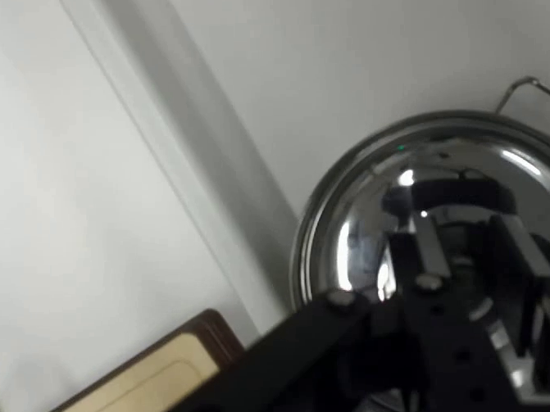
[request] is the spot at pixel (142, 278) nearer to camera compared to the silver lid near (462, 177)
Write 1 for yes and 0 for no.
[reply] 0
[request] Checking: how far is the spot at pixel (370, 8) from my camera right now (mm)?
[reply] 210 mm
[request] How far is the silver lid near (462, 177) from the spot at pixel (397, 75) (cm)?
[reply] 5.2 cm
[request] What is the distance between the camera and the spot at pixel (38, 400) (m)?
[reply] 0.263 m
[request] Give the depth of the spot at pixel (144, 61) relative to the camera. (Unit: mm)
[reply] 207 mm
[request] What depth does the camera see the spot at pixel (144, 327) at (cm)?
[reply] 24.9 cm
